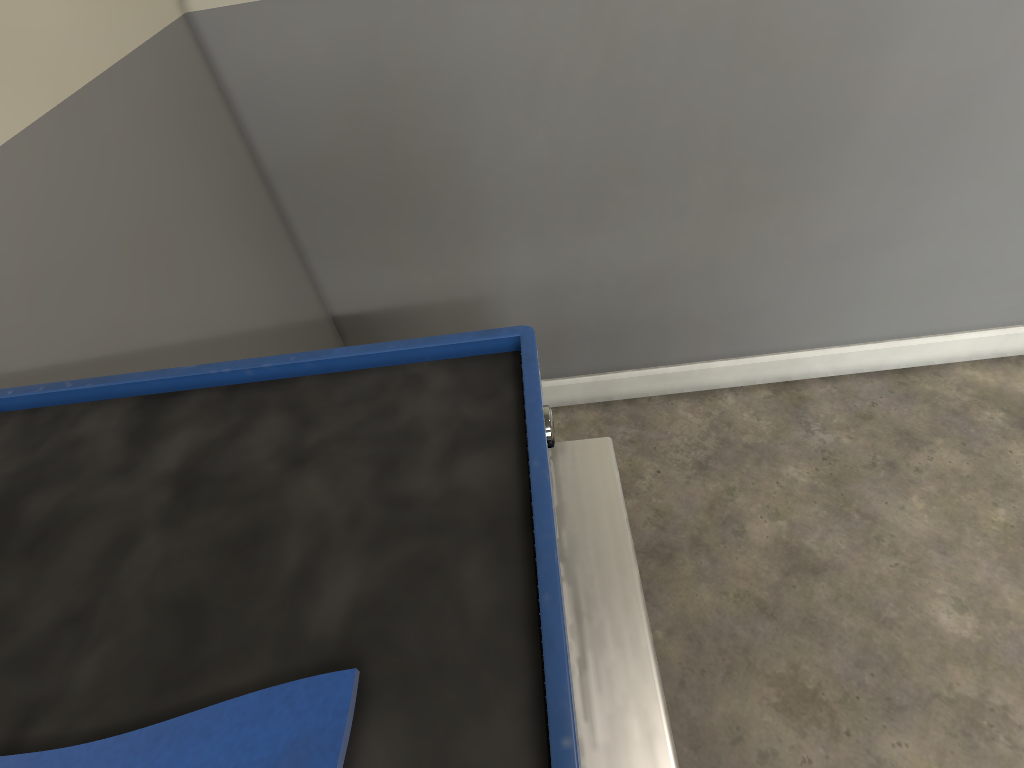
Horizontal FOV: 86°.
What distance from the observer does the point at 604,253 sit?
118.1 centimetres

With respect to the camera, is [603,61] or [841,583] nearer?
[603,61]

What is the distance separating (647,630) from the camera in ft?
0.728

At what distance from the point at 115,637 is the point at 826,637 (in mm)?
1188

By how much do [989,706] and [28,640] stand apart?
1.326 meters

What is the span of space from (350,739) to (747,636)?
1.089 metres

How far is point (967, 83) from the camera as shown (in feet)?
3.138

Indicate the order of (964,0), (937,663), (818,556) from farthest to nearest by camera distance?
(818,556) > (937,663) > (964,0)

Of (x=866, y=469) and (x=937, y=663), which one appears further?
(x=866, y=469)

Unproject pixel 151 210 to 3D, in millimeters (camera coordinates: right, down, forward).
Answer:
(-467, -225, 712)

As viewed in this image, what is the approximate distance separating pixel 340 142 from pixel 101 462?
86.0cm

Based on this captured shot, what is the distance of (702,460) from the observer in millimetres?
1346

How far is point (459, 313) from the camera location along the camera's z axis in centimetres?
128.6

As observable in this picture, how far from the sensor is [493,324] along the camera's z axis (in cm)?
131.4

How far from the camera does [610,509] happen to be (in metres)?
0.260

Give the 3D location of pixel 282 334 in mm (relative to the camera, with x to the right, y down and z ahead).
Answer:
(-431, -93, 1031)

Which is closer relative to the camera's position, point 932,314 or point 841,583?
point 841,583

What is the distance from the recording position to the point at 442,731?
178 mm

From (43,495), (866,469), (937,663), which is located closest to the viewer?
(43,495)

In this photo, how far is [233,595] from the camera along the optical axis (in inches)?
8.65

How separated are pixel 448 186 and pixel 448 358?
845 millimetres

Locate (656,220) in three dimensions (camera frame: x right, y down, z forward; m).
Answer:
(0.297, -0.336, 1.128)

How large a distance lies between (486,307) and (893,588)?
102.2 centimetres
